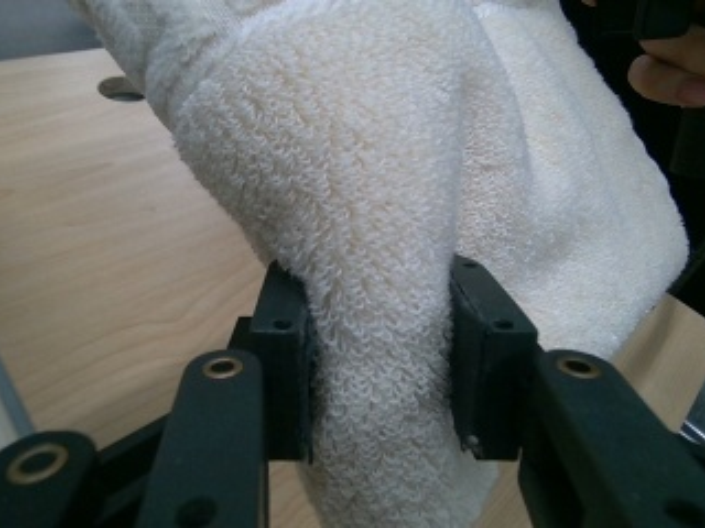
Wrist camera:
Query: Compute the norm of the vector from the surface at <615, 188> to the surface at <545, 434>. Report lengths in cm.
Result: 11.5 cm
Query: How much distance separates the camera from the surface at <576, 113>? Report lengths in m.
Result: 0.153 m
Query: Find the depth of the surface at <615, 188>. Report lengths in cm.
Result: 15.8 cm
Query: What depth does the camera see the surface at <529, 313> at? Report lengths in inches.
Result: 4.6 in
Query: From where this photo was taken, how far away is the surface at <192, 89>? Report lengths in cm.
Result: 8.8 cm
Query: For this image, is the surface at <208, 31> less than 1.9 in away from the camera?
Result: no
